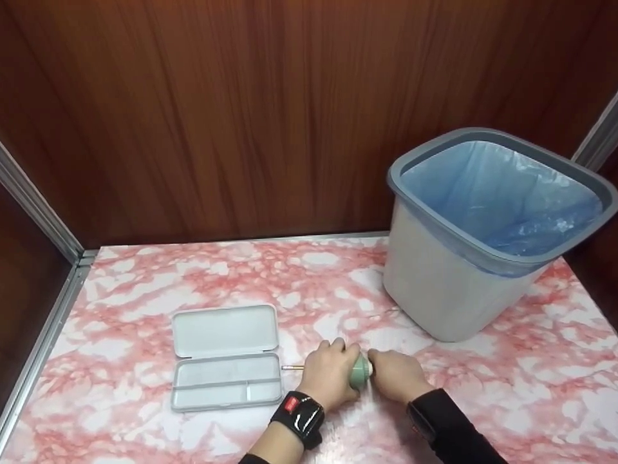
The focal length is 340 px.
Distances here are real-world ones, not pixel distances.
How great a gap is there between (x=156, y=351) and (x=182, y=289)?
148 mm

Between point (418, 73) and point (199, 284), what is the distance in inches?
23.99

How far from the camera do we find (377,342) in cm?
67.5

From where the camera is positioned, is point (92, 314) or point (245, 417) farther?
point (92, 314)

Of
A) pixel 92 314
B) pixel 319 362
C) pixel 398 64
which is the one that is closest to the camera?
pixel 319 362

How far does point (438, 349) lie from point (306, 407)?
0.308 m

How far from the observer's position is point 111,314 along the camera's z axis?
70.2 centimetres

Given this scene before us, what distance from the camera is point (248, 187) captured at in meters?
0.764

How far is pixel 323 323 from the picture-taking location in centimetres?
70.1

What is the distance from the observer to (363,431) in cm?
57.0

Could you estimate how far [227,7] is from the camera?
1.666ft

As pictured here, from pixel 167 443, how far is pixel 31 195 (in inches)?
23.44

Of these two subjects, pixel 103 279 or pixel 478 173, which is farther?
pixel 103 279

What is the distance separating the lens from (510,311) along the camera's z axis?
0.727 meters

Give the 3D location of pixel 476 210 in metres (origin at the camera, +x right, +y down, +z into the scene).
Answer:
(0.310, -0.040, 0.675)

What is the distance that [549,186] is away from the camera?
57.7 centimetres

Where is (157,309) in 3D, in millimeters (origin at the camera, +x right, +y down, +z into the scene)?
(-334, 170, 710)

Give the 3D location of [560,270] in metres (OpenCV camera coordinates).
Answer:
(0.532, 0.084, 0.789)

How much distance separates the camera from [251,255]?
81.9cm

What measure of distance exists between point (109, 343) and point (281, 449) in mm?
444

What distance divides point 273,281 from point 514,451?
50.1 centimetres

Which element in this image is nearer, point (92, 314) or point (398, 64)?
point (398, 64)

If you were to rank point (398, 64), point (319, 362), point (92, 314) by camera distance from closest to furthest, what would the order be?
point (319, 362)
point (398, 64)
point (92, 314)
